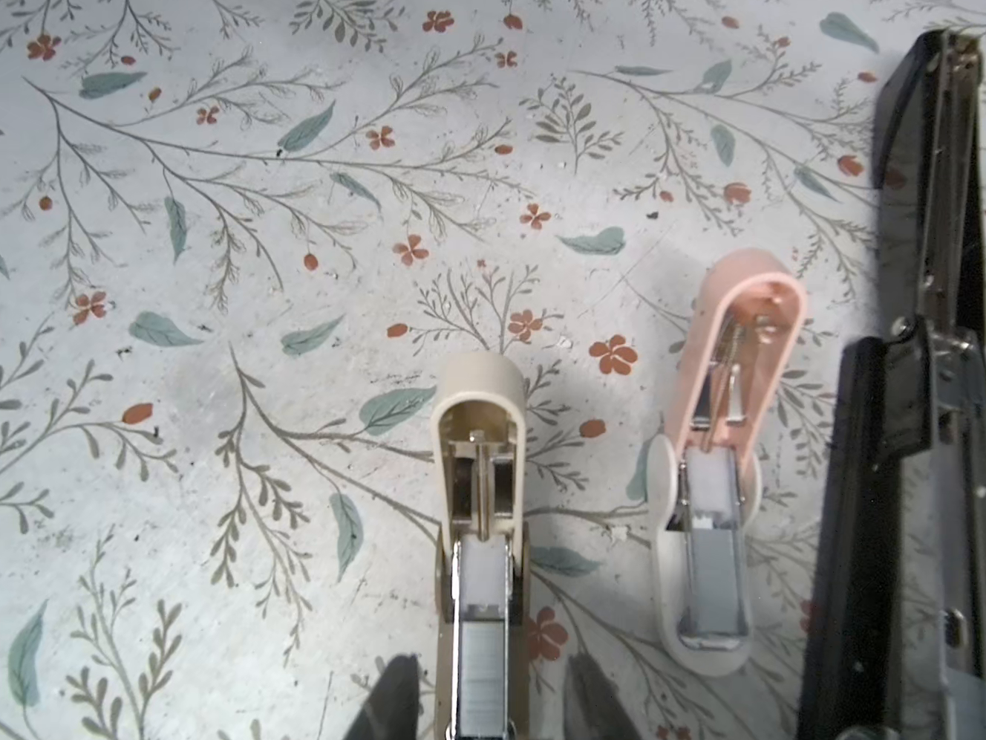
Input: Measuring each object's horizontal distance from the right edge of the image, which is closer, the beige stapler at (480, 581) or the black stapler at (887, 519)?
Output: the black stapler
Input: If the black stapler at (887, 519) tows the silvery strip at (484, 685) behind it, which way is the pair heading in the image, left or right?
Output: right
